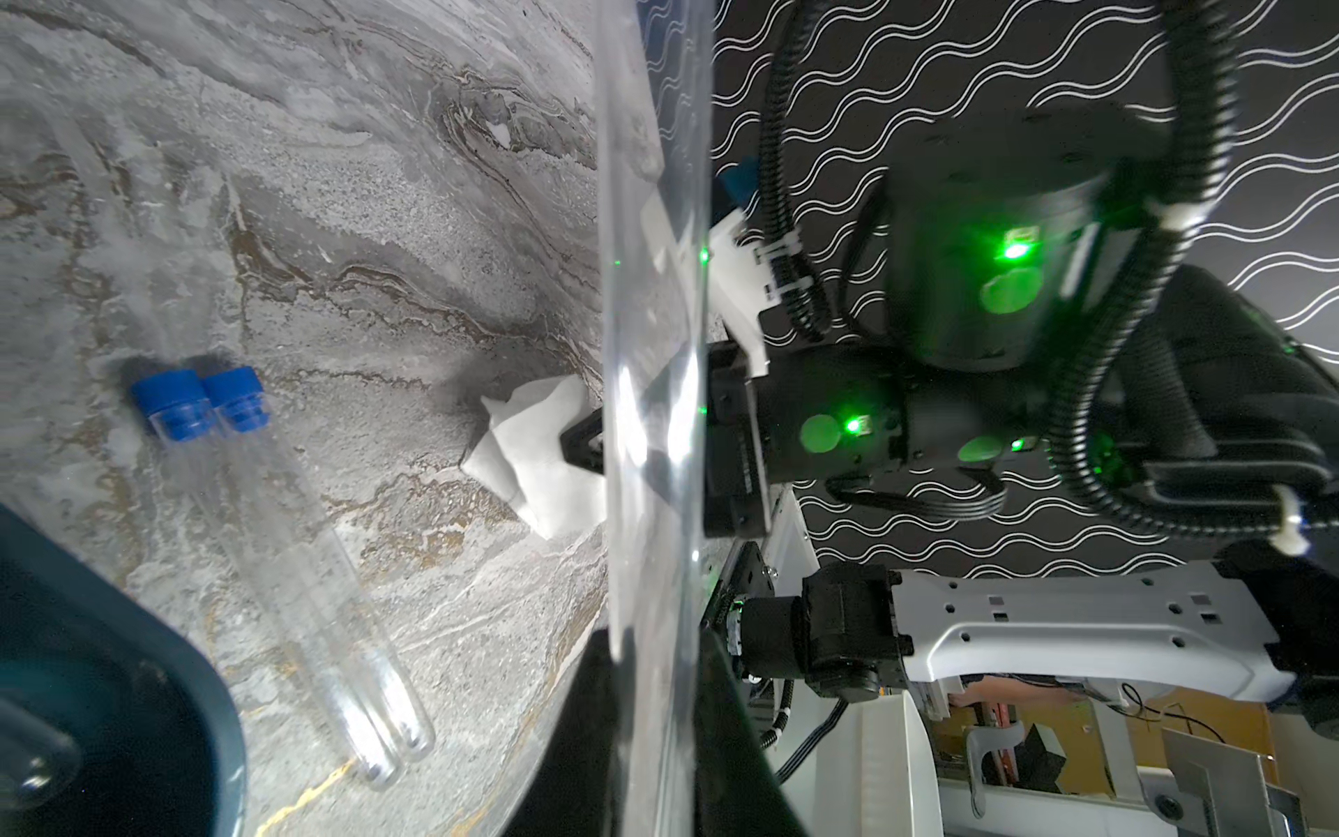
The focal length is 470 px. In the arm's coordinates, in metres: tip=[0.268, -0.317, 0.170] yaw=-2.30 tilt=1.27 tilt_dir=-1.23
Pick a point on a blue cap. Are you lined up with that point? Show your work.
Blue cap: at (234, 388)
Where the gripper would land, going straight down: (295, 673)
Offset right in the image ≈ -0.054 m
Offset up in the image ≈ 0.081 m
Image right, in the arm's axes = (cos(yaw), sin(yaw)) = (cos(-2.30), sin(-2.30)) = (-0.666, -0.746)
Image up, in the arm's axes = (-sin(yaw), cos(yaw)) = (0.746, -0.666)
Move = offset right · image right + offset up · image up = -0.054 · (-0.666, -0.746) + 0.081 · (0.746, -0.666) = (0.096, -0.014) m
Goal = tip + move = (0.268, -0.317) + (0.096, -0.014) = (0.364, -0.331) m
Distance to move = √(0.096² + (-0.014)²) = 0.097 m
Lined up (within 0.02 m)? 0.097 ≥ 0.02, so no
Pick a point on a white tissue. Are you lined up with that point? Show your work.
White tissue: at (551, 492)
Where the gripper would land, going straight down: (295, 673)
Offset right in the image ≈ 0.093 m
Offset up in the image ≈ 0.087 m
Image right, in the arm's axes = (cos(yaw), sin(yaw)) = (cos(-2.30), sin(-2.30)) = (-0.666, -0.746)
Image up, in the arm's axes = (-sin(yaw), cos(yaw)) = (0.746, -0.666)
Move = offset right · image right + offset up · image up = 0.093 · (-0.666, -0.746) + 0.087 · (0.746, -0.666) = (0.003, -0.127) m
Goal = tip + move = (0.268, -0.317) + (0.003, -0.127) = (0.271, -0.444) m
Distance to move = √(0.003² + (-0.127)²) = 0.127 m
Lined up (within 0.02 m)? 0.127 ≥ 0.02, so no
